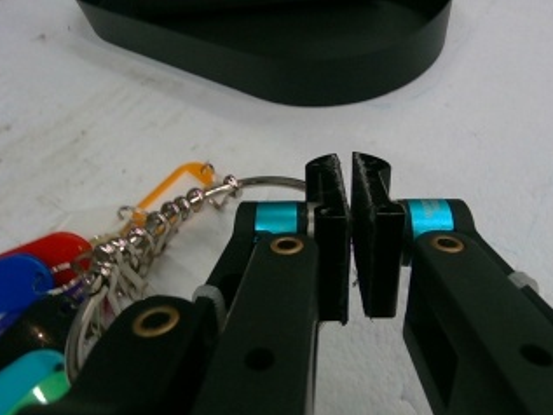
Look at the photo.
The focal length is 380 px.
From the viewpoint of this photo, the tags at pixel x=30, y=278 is 6.1 inches away.
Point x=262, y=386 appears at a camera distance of 1.8 inches.
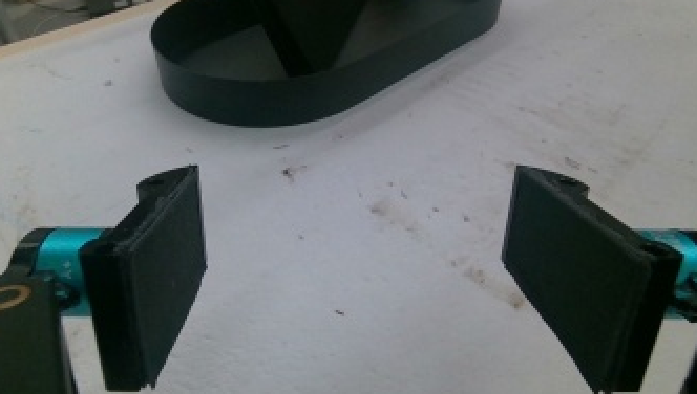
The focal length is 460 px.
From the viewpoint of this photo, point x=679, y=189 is 9.1 inches away.
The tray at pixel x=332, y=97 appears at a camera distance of 10.2 inches.
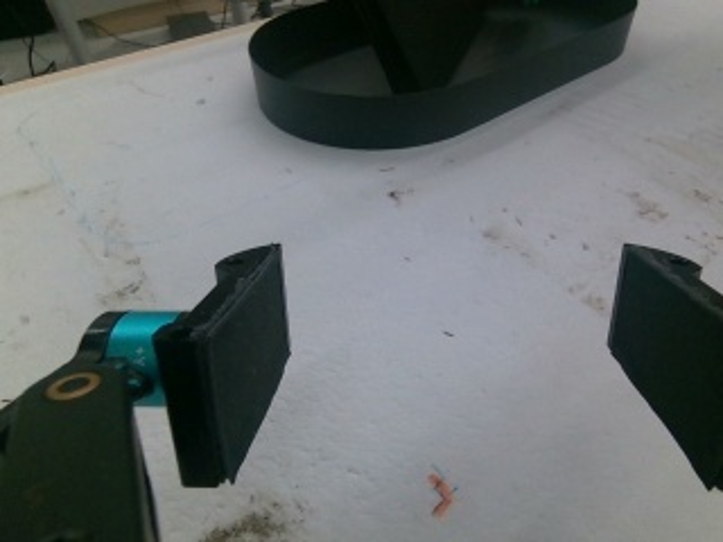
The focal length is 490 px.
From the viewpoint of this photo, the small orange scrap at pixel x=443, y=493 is 5.3 inches away.
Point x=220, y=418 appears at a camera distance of 3.0 inches.
